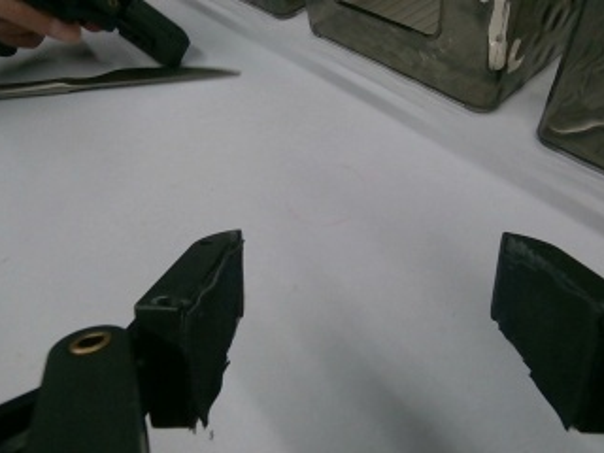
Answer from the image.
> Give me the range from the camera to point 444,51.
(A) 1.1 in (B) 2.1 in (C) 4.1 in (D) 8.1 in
D
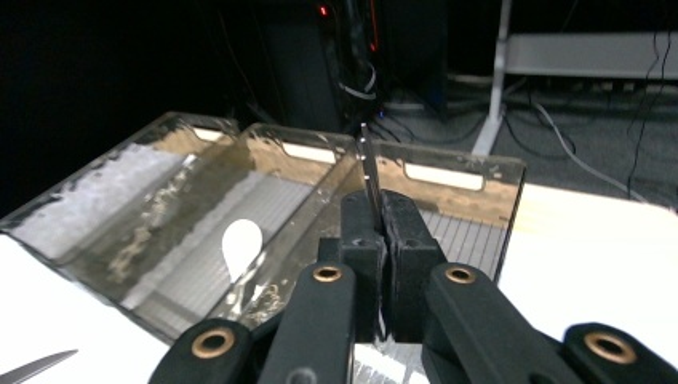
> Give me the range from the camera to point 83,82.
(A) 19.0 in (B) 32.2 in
B
